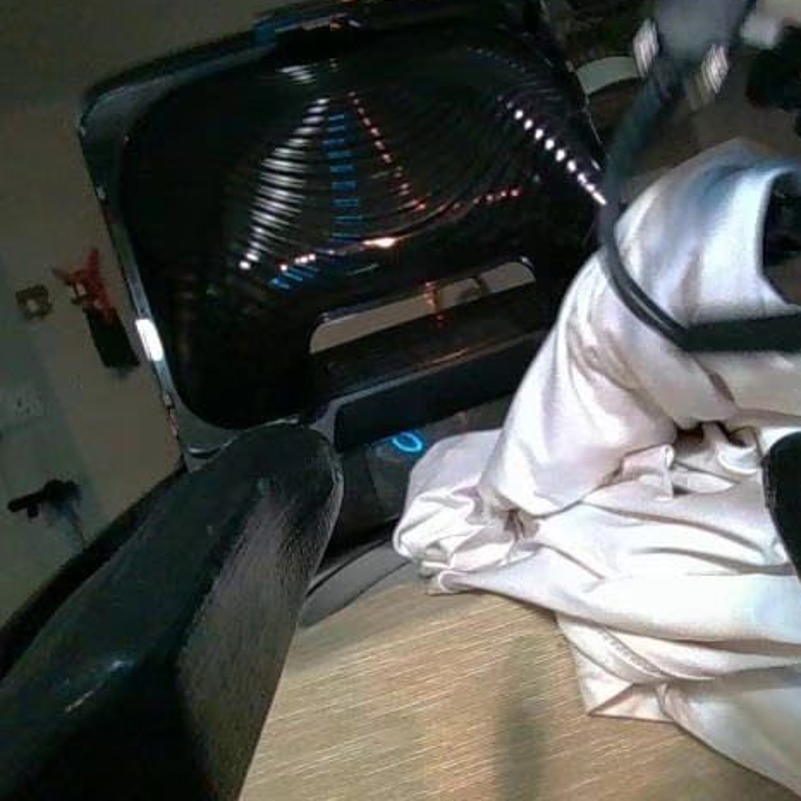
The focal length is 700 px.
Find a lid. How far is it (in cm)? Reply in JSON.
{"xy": [310, 169], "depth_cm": 64.3}
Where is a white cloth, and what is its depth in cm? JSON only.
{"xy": [611, 509], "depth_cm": 26.3}
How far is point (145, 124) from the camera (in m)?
0.661
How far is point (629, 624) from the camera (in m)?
0.245
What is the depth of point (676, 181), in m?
0.237
